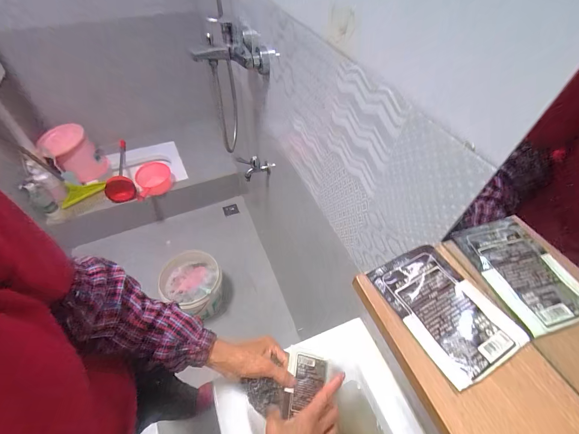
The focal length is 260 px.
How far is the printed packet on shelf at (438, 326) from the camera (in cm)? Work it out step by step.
Edge pixels: (404, 253), (497, 367)
Real size ≈ 12.8 cm
Size in pixels = √((497 - 404)² + (367 - 253)²) = 147 px
Depth = focal length × real size / size in pixels = 260 × 12.8 / 147 = 22.6 cm
